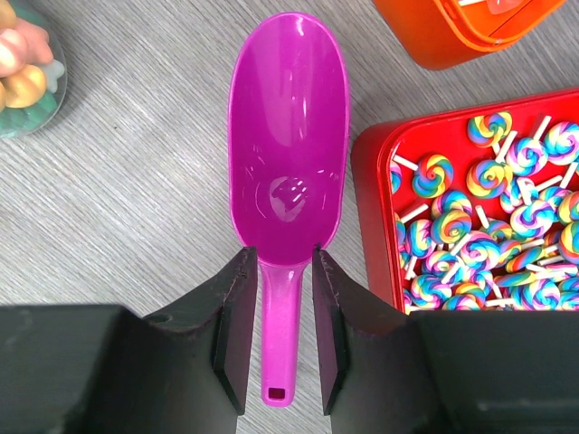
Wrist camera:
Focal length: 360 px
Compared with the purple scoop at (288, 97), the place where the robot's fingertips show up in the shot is lower.
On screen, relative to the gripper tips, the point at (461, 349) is lower.
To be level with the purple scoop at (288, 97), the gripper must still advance 2.7 inches.
